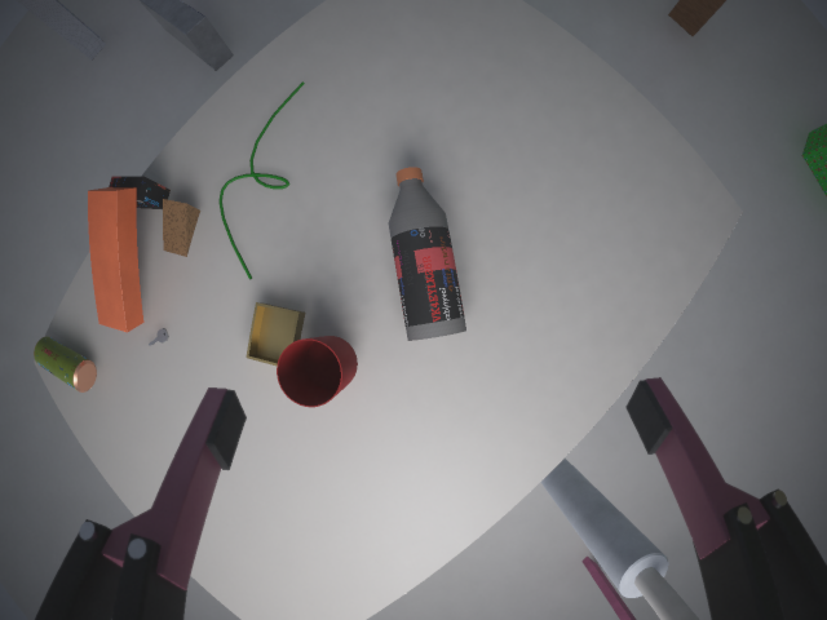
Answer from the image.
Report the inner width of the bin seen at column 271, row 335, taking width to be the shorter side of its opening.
approx. 0.05 m
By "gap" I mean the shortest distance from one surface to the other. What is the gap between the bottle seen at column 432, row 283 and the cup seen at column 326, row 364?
approx. 0.06 m
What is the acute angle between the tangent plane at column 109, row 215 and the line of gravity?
approx. 69 deg
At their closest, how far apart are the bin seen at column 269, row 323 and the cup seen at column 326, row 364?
approx. 0.01 m
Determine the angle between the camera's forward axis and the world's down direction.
approx. 2 deg
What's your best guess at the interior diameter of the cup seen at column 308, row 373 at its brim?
approx. 0.06 m
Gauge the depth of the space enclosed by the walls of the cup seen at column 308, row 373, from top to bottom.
approx. 0.09 m
